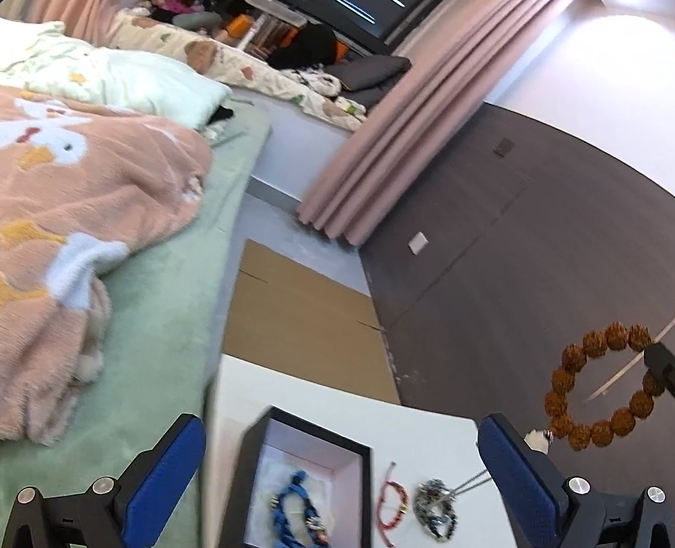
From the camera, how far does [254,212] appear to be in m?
1.585

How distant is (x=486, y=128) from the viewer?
139.8 cm

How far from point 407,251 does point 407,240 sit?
0.070 m

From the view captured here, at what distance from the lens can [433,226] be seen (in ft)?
4.755

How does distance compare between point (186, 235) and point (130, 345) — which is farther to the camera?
point (186, 235)

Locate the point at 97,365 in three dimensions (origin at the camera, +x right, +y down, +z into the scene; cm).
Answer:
(-20.4, 6.8, 21.0)

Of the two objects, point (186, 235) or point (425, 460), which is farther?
point (186, 235)

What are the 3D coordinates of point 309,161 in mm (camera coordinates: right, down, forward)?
(-150, -608, 1663)

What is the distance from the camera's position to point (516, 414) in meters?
0.739

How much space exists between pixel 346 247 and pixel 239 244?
2.542 ft

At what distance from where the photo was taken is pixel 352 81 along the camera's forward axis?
5.296 ft

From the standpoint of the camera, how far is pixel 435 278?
1293mm

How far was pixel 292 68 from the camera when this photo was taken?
1.545 metres

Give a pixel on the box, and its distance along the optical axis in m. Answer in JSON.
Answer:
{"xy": [253, 487], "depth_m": 0.177}

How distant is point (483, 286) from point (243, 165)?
86.2 centimetres

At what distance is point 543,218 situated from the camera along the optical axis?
94.7cm

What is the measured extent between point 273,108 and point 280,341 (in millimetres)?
1150

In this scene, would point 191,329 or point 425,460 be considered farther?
point 425,460
